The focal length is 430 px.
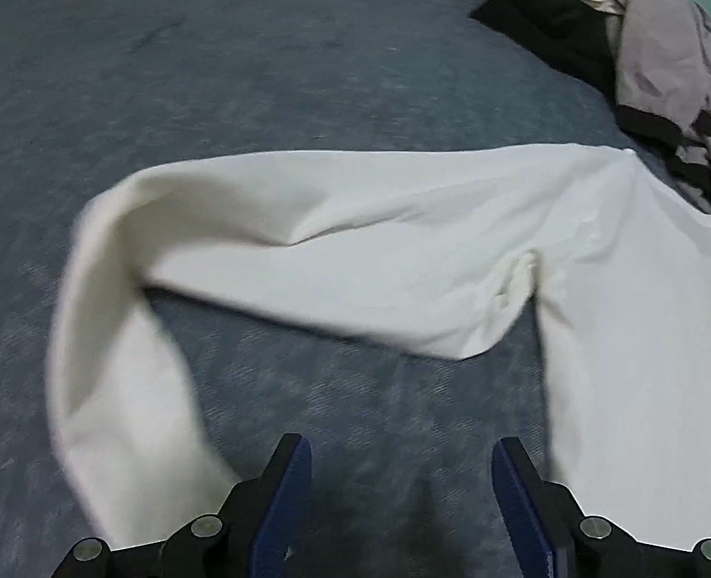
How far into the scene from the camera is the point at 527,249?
226 mm

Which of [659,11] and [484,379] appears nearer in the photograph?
[484,379]

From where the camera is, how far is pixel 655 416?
0.208m

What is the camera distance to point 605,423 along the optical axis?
0.195 meters

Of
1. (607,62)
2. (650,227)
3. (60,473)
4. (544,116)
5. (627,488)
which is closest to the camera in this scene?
(60,473)

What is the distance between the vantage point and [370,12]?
1.261 feet

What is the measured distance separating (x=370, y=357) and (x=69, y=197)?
0.184 meters

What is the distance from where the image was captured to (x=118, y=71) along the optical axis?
253 millimetres

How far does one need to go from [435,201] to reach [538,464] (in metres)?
0.145

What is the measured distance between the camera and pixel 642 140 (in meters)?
0.436

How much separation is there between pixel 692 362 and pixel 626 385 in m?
0.096

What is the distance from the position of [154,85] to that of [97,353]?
202 mm

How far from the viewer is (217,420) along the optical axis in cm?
15.2

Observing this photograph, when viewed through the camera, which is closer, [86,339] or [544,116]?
[86,339]

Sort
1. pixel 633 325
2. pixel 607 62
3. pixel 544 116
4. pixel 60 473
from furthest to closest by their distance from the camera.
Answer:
1. pixel 607 62
2. pixel 544 116
3. pixel 633 325
4. pixel 60 473

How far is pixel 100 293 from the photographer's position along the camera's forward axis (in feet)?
0.466

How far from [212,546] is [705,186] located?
2.091 feet

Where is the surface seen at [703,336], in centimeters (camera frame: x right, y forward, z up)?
(28.3, 26.3, -3.2)

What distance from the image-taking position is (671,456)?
0.196 meters

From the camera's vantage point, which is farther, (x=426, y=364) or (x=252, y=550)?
(x=426, y=364)

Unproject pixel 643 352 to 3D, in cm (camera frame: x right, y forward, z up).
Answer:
(18.6, 23.0, -3.8)

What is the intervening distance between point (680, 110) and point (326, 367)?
1.816 feet

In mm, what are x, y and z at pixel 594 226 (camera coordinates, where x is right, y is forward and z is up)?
(172, 274, 49)
